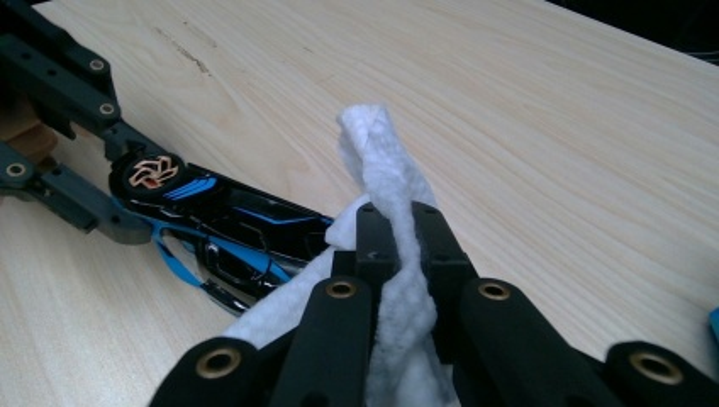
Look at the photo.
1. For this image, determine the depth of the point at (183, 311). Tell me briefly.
The point at (183, 311) is at a depth of 16.9 cm.
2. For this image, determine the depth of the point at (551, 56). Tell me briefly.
The point at (551, 56) is at a depth of 32.0 cm.
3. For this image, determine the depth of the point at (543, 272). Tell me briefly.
The point at (543, 272) is at a depth of 18.7 cm.
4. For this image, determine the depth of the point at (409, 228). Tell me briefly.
The point at (409, 228) is at a depth of 9.5 cm.
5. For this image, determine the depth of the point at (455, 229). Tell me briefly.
The point at (455, 229) is at a depth of 20.2 cm.
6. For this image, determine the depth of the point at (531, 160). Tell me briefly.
The point at (531, 160) is at a depth of 23.8 cm.
